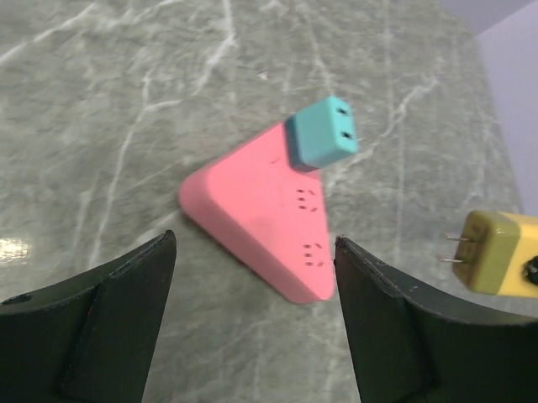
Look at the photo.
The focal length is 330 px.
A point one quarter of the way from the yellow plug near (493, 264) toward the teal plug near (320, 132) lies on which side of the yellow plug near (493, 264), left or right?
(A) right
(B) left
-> (B) left
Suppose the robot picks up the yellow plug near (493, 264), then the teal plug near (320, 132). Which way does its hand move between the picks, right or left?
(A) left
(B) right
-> (A) left
